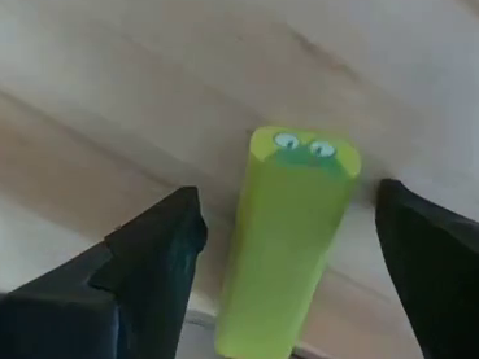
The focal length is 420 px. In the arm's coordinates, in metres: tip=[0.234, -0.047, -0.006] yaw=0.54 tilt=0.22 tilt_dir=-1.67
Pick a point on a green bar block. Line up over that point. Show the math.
Green bar block: at (304, 163)
Where the gripper would land: (294, 202)
Error right in the picture ≈ 0.002 m
Error up in the picture ≈ 0.016 m
Picture right, in the arm's axes = (cos(yaw), sin(yaw)) = (cos(0.54), sin(0.54)) = (0.858, 0.514)
Picture up, in the arm's axes = (-sin(yaw), cos(yaw)) = (-0.514, 0.858)
Move = error right × picture right + error up × picture up = 0.002 × (0.858, 0.514) + 0.016 × (-0.514, 0.858) = (-0.007, 0.015) m
New position = tip + move = (0.234, -0.047) + (-0.007, 0.015) = (0.227, -0.032) m
Length of the move = √((-0.007)² + 0.015²) = 0.017 m
Already lined up (within 0.02 m)? 0.017 < 0.02, so yes
